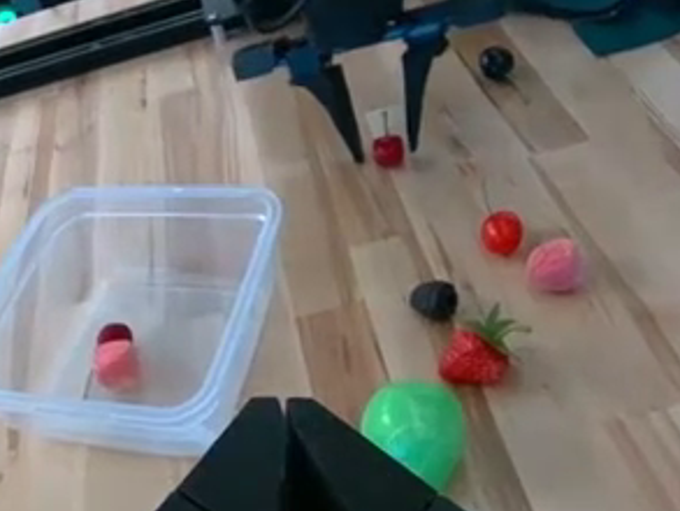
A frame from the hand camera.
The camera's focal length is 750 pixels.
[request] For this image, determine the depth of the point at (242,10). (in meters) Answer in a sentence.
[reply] The point at (242,10) lies at roughly 0.721 metres from the camera.
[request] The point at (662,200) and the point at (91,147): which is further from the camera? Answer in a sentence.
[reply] When the point at (662,200) and the point at (91,147) are compared by camera distance, the farther is the point at (91,147).
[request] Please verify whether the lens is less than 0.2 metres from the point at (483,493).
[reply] Nope.
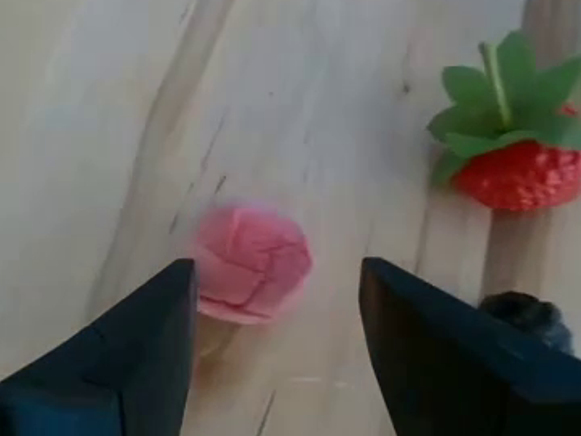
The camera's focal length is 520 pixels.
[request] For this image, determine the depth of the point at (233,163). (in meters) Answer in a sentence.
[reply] The point at (233,163) lies at roughly 0.140 metres from the camera.
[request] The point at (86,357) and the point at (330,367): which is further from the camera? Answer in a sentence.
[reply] When the point at (86,357) and the point at (330,367) are compared by camera distance, the farther is the point at (330,367).
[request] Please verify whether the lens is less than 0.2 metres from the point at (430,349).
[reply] Yep.
